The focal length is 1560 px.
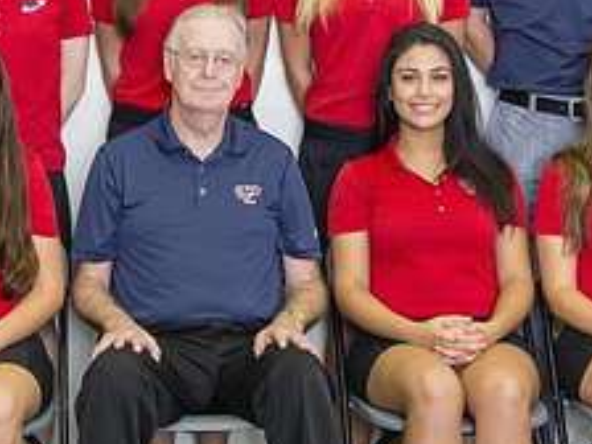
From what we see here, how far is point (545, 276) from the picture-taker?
3531mm

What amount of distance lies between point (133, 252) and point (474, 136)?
819 millimetres

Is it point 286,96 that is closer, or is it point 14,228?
point 14,228

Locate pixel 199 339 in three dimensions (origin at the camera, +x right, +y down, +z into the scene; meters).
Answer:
(-0.21, 0.26, 3.41)

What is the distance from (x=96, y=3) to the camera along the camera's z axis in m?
3.97

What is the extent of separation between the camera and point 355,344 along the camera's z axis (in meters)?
3.56

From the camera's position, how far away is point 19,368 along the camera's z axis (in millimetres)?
3266

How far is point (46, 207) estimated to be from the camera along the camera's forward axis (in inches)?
137

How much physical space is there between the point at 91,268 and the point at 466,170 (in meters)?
0.88

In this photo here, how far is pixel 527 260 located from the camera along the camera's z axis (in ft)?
11.6

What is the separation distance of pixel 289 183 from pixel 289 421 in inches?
25.4

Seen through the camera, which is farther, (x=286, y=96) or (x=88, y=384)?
(x=286, y=96)

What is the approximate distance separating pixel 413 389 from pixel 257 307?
17.2 inches

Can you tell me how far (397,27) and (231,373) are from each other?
0.99 m

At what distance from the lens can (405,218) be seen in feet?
11.6

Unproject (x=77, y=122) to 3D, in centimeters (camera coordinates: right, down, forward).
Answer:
(-60, -27, 423)

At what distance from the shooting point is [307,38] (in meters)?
3.93

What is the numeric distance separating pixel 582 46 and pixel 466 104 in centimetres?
46

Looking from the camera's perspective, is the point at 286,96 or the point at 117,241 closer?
the point at 117,241

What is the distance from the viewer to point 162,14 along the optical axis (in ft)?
12.5

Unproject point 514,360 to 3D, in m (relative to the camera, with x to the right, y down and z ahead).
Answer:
(0.46, 0.29, 3.34)
